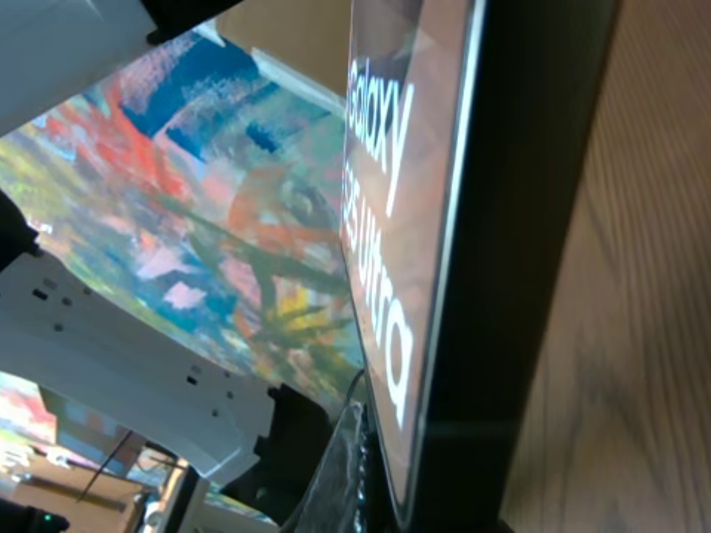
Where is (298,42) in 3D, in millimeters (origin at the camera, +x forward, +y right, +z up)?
(723, -85, 338)

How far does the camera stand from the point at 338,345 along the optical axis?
136.2 cm

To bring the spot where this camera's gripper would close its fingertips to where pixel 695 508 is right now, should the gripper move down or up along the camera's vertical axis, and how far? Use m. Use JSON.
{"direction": "down", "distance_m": 0.080}

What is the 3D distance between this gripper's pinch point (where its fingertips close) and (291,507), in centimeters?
31.0

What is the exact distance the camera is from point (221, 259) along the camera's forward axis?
3.838 feet

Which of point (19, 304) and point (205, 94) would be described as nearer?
point (19, 304)

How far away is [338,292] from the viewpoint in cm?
117.9

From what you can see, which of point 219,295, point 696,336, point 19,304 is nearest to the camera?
point 696,336

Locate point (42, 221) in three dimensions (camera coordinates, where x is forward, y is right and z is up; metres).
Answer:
(1.182, -0.756, 0.109)

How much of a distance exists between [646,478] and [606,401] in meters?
0.052

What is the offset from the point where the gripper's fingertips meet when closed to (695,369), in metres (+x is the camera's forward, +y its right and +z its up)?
(0.153, 0.178, -0.021)

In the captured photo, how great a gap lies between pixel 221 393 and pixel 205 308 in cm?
103.9

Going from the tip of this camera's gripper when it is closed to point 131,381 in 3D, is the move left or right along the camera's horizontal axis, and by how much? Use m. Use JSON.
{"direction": "left", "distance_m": 0.147}

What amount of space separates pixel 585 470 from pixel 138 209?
104.7 cm

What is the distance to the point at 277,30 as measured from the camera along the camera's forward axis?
2.361 feet

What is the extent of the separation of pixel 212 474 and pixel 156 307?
112.7 cm

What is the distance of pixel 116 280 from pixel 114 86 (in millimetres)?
614

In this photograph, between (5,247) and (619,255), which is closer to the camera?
(5,247)

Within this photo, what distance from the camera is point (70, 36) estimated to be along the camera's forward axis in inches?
7.04

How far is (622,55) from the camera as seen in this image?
43.5 cm

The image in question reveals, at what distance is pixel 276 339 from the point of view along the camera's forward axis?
1.394 metres

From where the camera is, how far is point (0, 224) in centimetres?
29.4

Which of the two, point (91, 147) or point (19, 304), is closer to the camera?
point (19, 304)

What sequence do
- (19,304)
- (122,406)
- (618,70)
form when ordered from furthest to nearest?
(618,70) > (122,406) > (19,304)

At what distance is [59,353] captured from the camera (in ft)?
0.962

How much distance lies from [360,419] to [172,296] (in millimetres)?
1330

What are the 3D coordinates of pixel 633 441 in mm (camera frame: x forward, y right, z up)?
(262, 156, -99)
